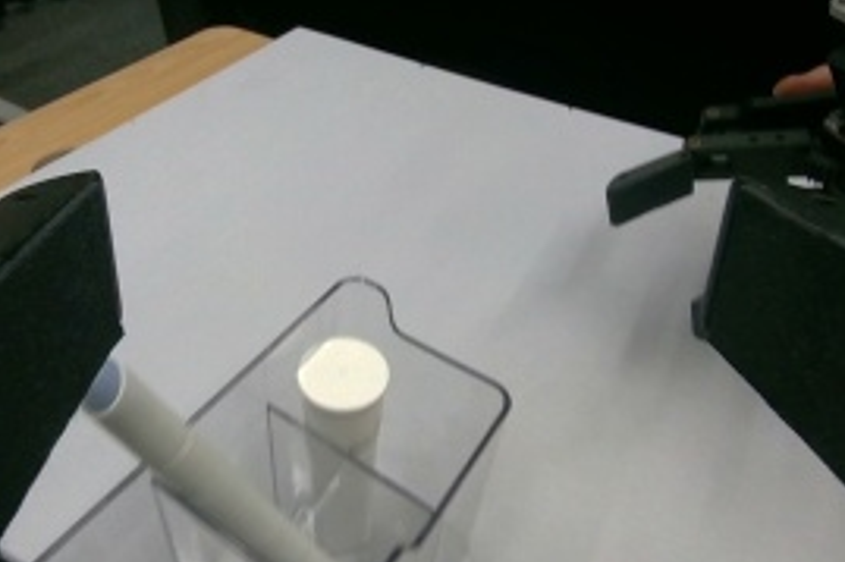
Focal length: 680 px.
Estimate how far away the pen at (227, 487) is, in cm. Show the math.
Real size ~ 1.5 cm
Opposite edges: (201, 517), (243, 470)
Size in the image = sqrt((243 - 201)**2 + (517 - 470)**2) = 63 px
Distance from the camera = focal length * real size / size in the image = 680 * 1.5 / 63 = 16.2 cm
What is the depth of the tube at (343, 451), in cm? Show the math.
Real size ~ 6.6 cm
Opposite edges: (343, 337), (343, 551)
Size in the image = 551 - 337 = 214 px
Distance from the camera = focal length * real size / size in the image = 680 * 6.6 / 214 = 21.0 cm
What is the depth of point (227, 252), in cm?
37.6
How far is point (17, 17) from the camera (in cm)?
228.8
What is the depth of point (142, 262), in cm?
36.9
